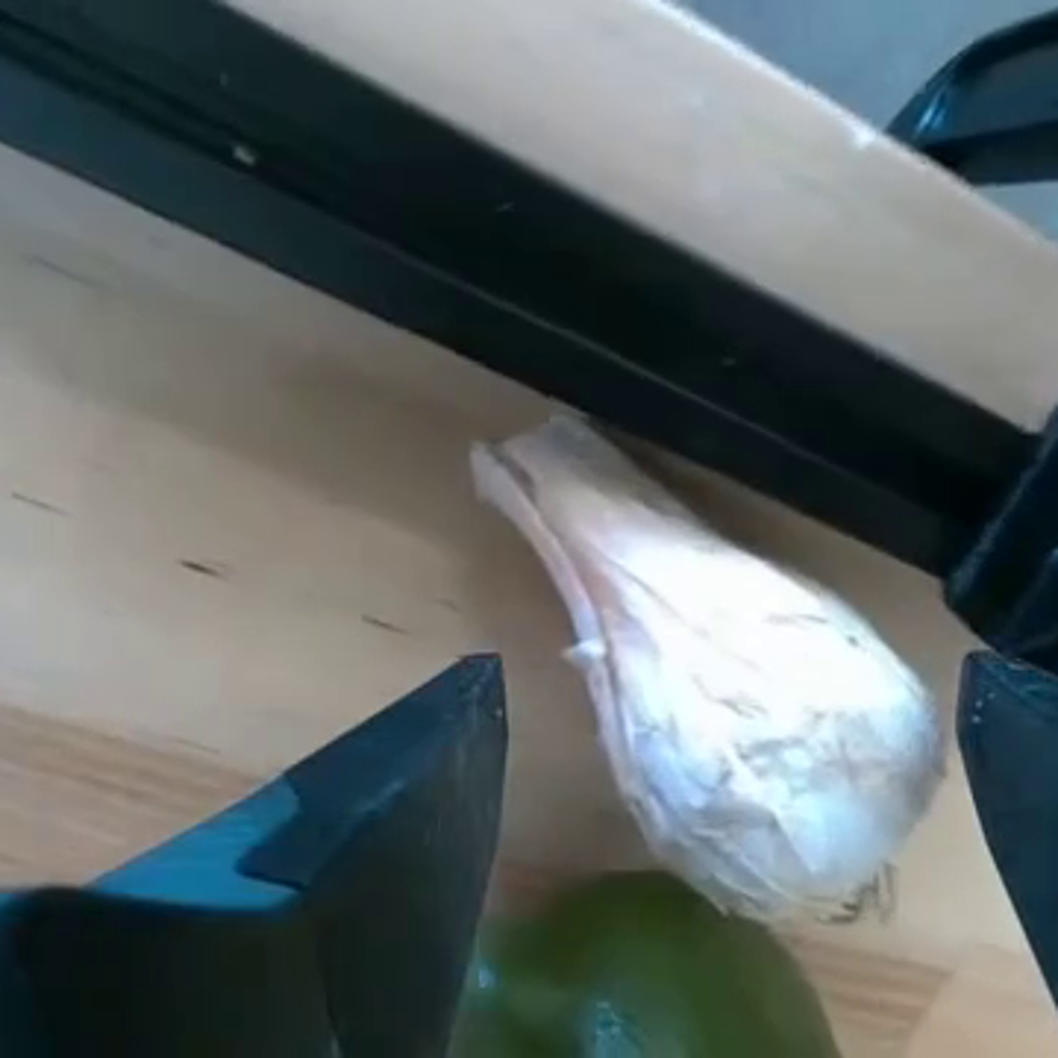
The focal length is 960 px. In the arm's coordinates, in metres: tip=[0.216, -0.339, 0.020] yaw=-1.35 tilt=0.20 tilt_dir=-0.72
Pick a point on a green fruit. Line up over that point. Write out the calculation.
Green fruit: pixel (645, 965)
Going straight down, the gripper lands at: (755, 693)
Gap right in the picture: about -0.013 m
Gap up in the picture: about -0.039 m
Picture right, in the arm's axes = (cos(yaw), sin(yaw)) = (cos(-1.35), sin(-1.35)) = (0.219, -0.976)
Picture up, in the arm's axes = (-sin(yaw), cos(yaw)) = (0.976, 0.219)
Move = gap right * picture right + gap up * picture up = -0.013 * (0.219, -0.976) + (-0.039) * (0.976, 0.219) = (-0.041, 0.004) m
New position = tip + move = (0.216, -0.339) + (-0.041, 0.004) = (0.175, -0.335) m
Distance to move = sqrt((-0.041)^2 + 0.004^2) = 0.041 m
Lined up before moving (within 0.02 m)? 0.041 >= 0.02, so no
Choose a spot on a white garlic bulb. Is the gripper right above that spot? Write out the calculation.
White garlic bulb: pixel (730, 706)
Going straight down, the gripper lands at: (755, 693)
Gap right in the picture: about -0.006 m
Gap up in the picture: about 0.002 m
Picture right, in the arm's axes = (cos(yaw), sin(yaw)) = (cos(-1.35), sin(-1.35)) = (0.219, -0.976)
Picture up, in the arm's axes = (-sin(yaw), cos(yaw)) = (0.976, 0.219)
Move = gap right * picture right + gap up * picture up = -0.006 * (0.219, -0.976) + 0.002 * (0.976, 0.219) = (0.001, 0.006) m
New position = tip + move = (0.216, -0.339) + (0.001, 0.006) = (0.217, -0.333) m
Distance to move = sqrt(0.001^2 + 0.006^2) = 0.006 m
Lined up (within 0.02 m)? 0.006 < 0.02, so yes
